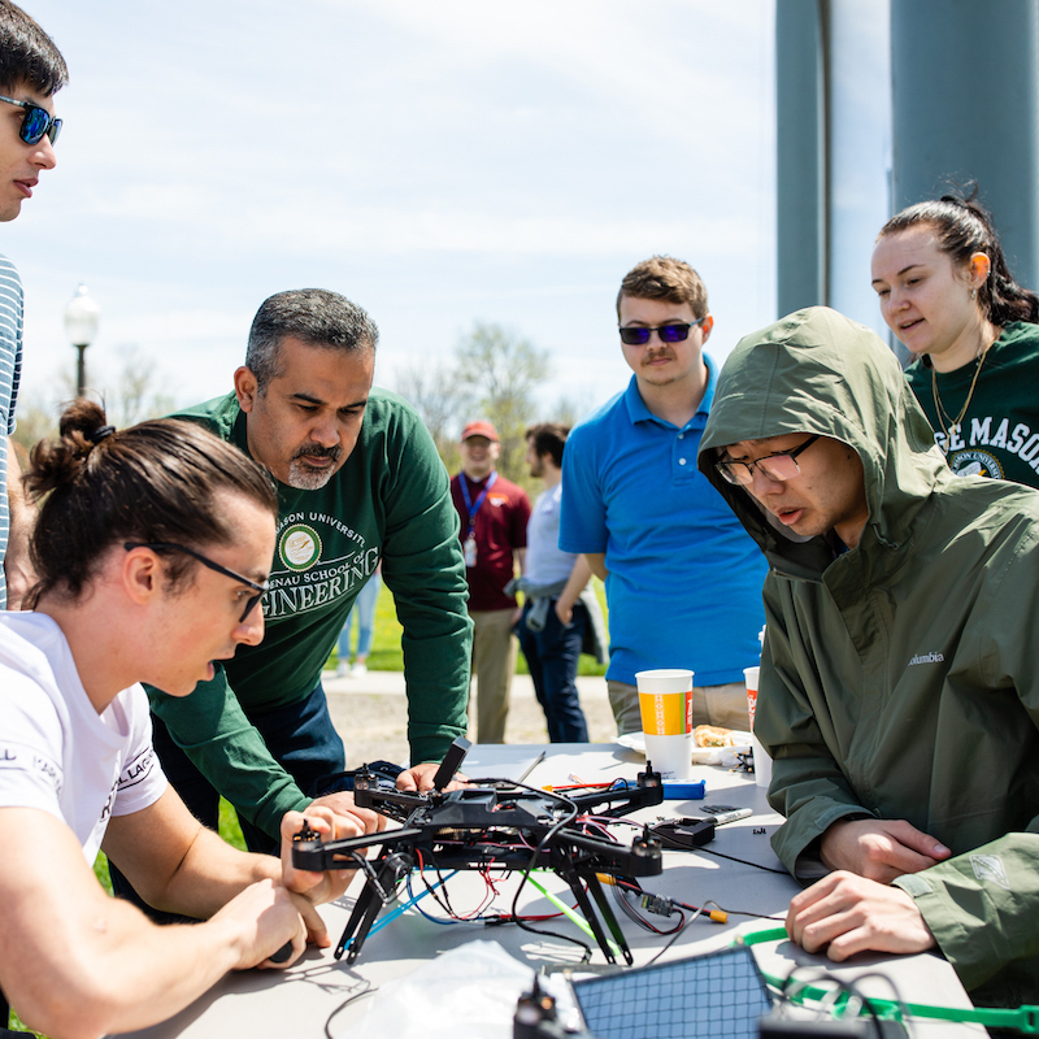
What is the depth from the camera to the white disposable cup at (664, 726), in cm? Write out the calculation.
Opposite edges: (665, 669), (665, 783)
Real span parallel to the image plane ≈ 26.7 cm
Span in pixels = 783 − 669 = 114 px
Focal length ≈ 1030 px
Distance = focal length × real span ÷ span in pixels = 1030 × 26.7 ÷ 114 = 241.2 cm
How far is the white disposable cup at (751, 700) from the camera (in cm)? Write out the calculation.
Opposite edges: (751, 667), (751, 731)
Real span parallel to the image plane ≈ 16.1 cm
Span in pixels = 731 − 667 = 64 px
Distance = focal length × real span ÷ span in pixels = 1030 × 16.1 ÷ 64 = 259.1 cm
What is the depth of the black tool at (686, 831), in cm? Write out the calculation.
Opposite edges: (648, 830), (715, 834)
Real span parallel to the image plane ≈ 12.2 cm
Span in pixels = √((715 − 648)² + (834 − 830)²) = 67 px
Distance = focal length × real span ÷ span in pixels = 1030 × 12.2 ÷ 67 = 187.6 cm
